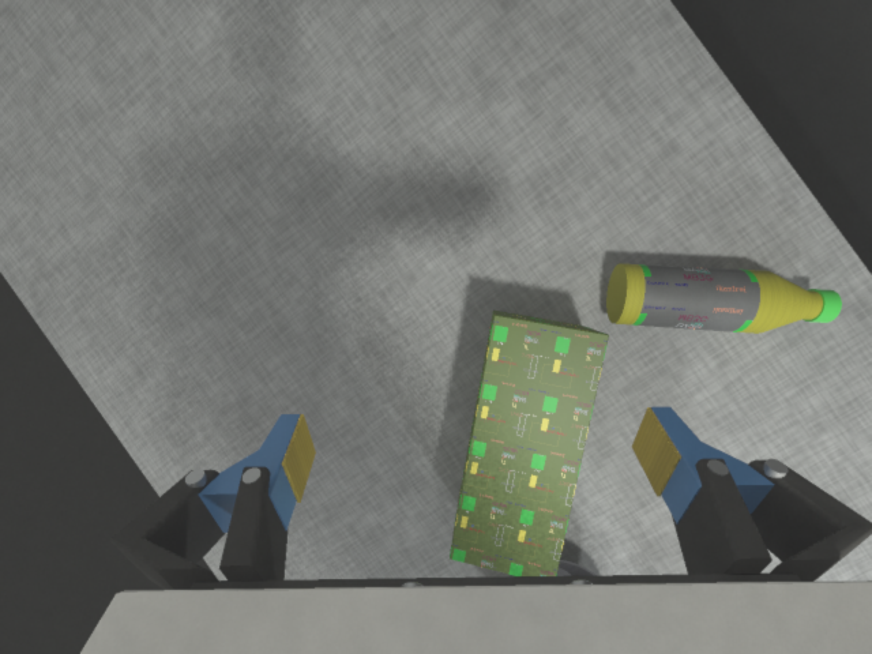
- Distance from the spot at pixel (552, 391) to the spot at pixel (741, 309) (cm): 18
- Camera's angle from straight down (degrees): 9
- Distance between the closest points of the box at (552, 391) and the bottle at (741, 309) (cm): 2
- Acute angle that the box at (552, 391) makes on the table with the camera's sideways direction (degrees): 80
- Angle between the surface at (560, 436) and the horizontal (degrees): 0
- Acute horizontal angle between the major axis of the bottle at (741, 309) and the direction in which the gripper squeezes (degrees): 5
